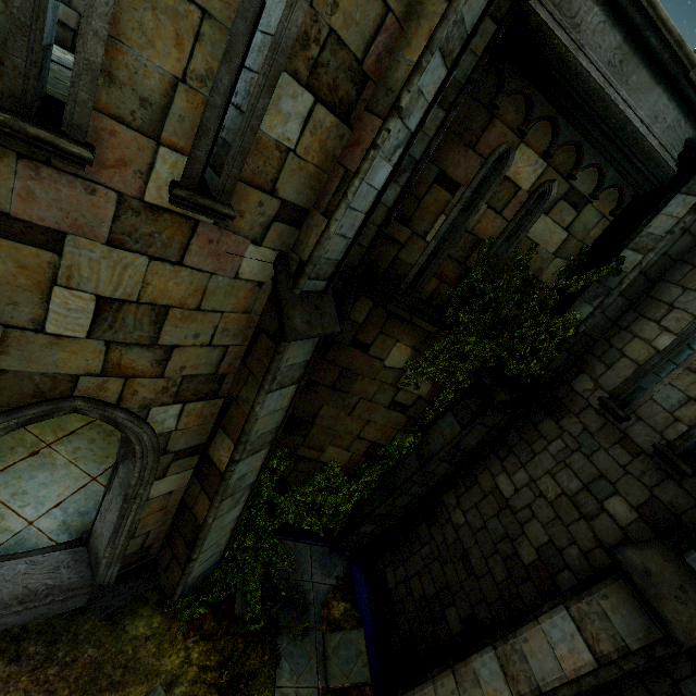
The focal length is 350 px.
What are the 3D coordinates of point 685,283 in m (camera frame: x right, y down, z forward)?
(4.87, -0.93, 5.02)

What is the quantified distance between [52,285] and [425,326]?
516cm

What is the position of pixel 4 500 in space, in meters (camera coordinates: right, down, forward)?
(-5.66, 2.52, 5.74)

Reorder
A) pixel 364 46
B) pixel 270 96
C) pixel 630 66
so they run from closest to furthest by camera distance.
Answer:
pixel 270 96 → pixel 364 46 → pixel 630 66

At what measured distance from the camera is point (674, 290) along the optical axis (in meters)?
5.10

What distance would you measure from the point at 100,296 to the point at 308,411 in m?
4.26

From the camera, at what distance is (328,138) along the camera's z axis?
327 cm

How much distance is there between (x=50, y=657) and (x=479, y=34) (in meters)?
9.66

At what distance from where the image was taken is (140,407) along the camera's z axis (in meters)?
3.82

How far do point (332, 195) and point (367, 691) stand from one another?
791 centimetres

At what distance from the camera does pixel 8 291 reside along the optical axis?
104 inches

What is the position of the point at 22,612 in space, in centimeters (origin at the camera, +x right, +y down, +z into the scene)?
(-448, 364, 479)

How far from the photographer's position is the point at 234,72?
2486 mm

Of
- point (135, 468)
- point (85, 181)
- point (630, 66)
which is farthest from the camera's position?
point (630, 66)

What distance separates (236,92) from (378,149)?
1.31 m

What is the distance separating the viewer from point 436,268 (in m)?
5.74

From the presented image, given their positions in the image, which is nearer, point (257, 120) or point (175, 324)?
point (257, 120)

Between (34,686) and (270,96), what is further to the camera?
(34,686)

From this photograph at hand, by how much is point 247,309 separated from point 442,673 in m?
5.65

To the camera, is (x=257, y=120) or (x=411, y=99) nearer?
(x=257, y=120)

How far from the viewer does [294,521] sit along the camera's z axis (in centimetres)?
777

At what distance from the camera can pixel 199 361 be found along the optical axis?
399 cm

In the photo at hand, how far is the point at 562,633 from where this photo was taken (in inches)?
158
